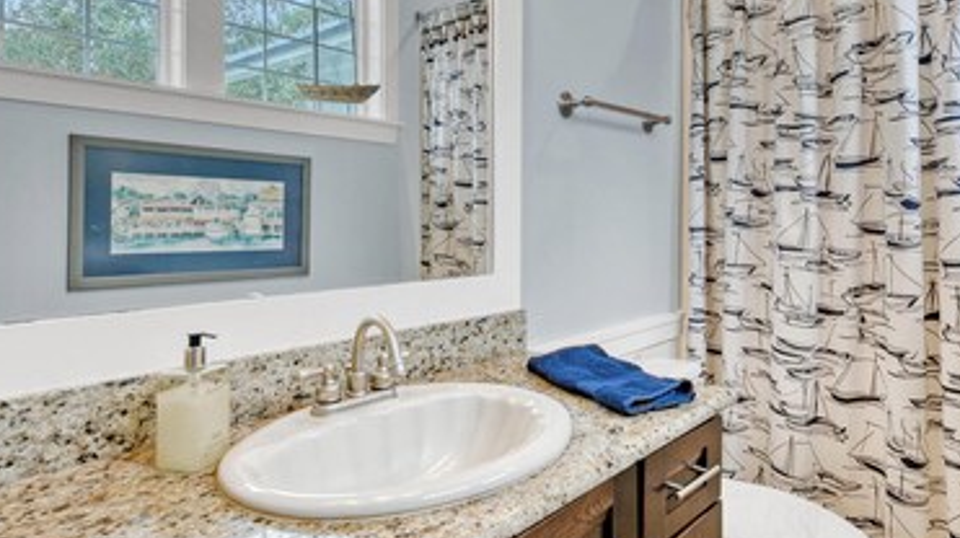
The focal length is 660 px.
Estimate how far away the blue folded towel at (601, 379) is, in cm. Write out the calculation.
Edges: (541, 354), (679, 407)
True size: about 26.6 cm
Apparent size = sqrt((679 - 541)^2 + (407 - 354)^2) = 148 px
Distance = focal length * true size / apparent size = 660 * 26.6 / 148 = 118.6 cm
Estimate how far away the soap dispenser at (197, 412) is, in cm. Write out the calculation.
Edges: (193, 332), (192, 475)
True size: about 17.8 cm
Apparent size = sqrt((193 - 192)^2 + (475 - 332)^2) = 143 px
Distance = focal length * true size / apparent size = 660 * 17.8 / 143 = 82.2 cm
